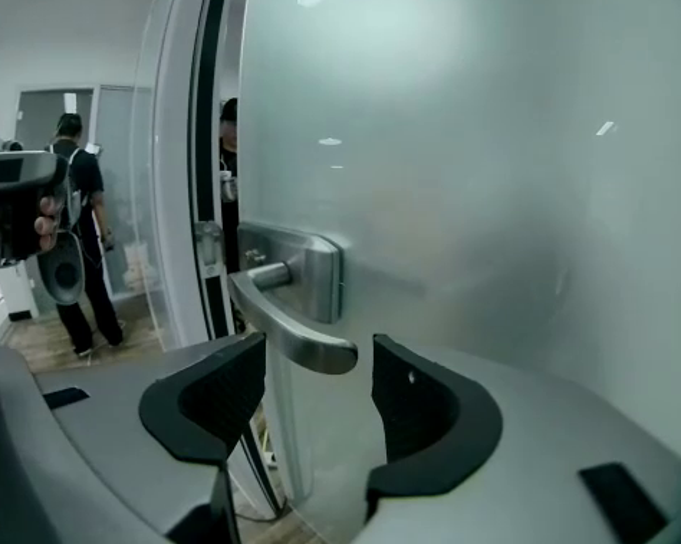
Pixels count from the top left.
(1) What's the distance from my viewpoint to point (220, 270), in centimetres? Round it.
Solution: Somewhere near 25 cm.
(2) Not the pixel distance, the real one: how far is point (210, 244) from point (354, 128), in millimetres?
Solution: Straight line: 209 mm.
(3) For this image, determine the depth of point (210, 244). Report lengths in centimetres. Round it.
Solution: Its depth is about 23 cm.
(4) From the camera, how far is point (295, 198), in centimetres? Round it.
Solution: About 19 cm from the camera.
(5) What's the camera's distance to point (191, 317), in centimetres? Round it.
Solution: Somewhere near 24 cm.
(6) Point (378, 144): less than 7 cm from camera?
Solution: no
